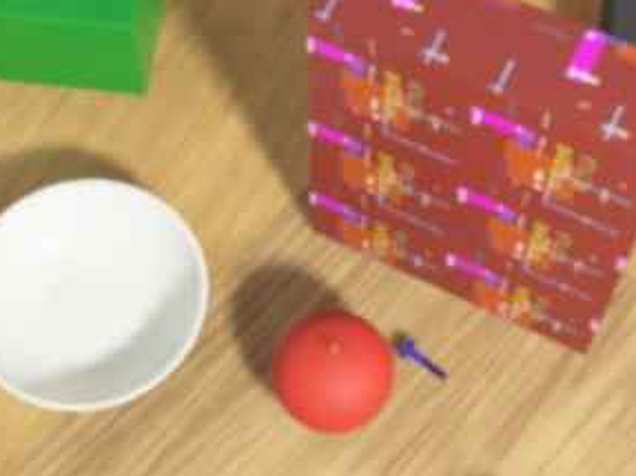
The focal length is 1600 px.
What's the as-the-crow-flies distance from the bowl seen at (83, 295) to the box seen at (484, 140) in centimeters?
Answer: 33.6 cm
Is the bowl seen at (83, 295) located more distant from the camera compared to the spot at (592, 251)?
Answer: yes
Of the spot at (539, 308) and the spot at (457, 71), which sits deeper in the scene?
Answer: the spot at (539, 308)
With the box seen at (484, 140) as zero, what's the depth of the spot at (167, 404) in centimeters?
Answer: 18.2 cm
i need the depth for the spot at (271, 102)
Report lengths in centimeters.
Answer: 113.6 cm
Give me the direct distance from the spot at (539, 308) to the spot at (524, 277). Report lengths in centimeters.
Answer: 3.9 cm
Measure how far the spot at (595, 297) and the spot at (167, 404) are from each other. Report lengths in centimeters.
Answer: 28.5 cm
